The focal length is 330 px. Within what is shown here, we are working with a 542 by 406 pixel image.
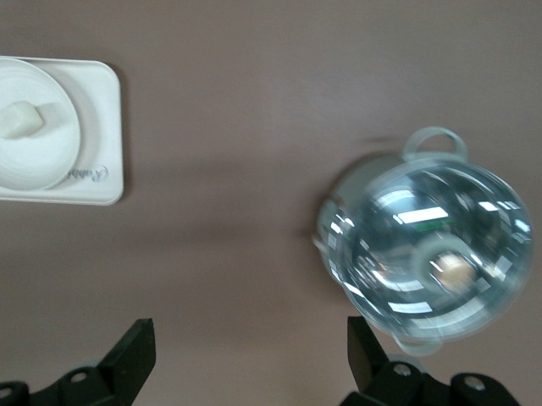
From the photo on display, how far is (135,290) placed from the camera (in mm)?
571

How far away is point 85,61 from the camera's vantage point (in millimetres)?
488

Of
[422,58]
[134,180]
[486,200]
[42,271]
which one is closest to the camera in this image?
[486,200]

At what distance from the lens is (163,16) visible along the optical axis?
47.7 cm

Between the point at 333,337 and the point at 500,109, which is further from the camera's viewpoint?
the point at 333,337

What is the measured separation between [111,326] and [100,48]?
467mm

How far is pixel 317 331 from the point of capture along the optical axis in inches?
22.86

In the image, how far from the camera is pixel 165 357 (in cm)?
59.7

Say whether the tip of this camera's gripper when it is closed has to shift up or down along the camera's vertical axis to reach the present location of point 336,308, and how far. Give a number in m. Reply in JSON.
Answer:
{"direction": "down", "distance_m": 0.122}

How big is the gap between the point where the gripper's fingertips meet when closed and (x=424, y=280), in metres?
0.28

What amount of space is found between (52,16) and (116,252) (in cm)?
37.2

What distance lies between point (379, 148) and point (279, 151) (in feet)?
0.52

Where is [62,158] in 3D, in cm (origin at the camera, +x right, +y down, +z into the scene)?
(-33.7, -7.3, 51.9)

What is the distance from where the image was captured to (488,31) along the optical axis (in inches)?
18.61

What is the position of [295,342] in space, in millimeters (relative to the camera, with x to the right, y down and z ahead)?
(39, 249, 586)

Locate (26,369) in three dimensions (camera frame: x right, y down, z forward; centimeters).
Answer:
(-46.0, 30.8, 60.7)

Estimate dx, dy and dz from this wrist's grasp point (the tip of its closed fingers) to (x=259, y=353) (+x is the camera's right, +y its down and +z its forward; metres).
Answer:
(-0.014, 0.210, 0.428)

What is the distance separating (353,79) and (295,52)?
0.10m

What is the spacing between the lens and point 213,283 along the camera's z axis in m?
0.56

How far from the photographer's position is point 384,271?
0.49 metres

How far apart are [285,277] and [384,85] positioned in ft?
1.13

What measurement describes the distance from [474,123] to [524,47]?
122mm

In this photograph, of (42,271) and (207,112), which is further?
(42,271)

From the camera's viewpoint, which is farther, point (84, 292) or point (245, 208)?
point (84, 292)

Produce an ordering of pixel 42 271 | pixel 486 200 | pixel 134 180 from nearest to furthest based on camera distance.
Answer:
pixel 486 200
pixel 134 180
pixel 42 271

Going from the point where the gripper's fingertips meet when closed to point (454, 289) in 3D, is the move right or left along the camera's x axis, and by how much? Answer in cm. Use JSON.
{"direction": "right", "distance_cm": 21.3}

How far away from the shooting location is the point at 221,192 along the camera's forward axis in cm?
53.1
